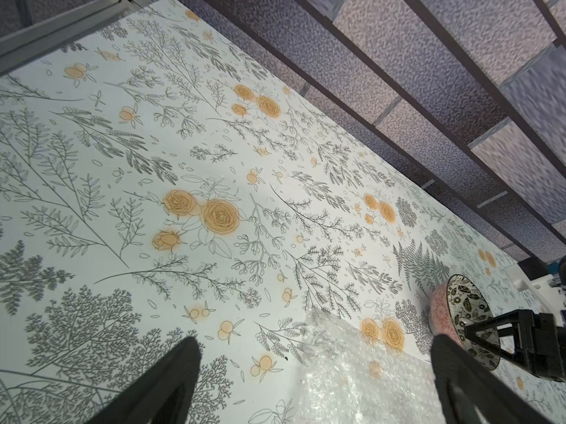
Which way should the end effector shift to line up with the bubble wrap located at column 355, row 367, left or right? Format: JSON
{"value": "right"}
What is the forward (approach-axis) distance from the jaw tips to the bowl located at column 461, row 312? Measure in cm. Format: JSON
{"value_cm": 20.9}
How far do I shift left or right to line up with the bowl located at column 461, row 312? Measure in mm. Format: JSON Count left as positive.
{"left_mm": -239}
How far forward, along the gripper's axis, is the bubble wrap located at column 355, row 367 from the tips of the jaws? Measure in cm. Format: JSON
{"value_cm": 10.1}
